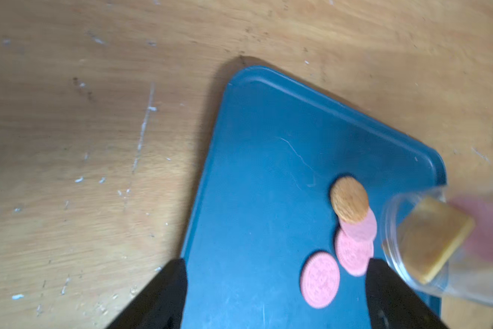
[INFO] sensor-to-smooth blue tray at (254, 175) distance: 21.2 cm
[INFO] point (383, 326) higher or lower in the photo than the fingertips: lower
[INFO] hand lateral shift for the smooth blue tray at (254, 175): left by 1.5 cm
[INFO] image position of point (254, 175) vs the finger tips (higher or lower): higher
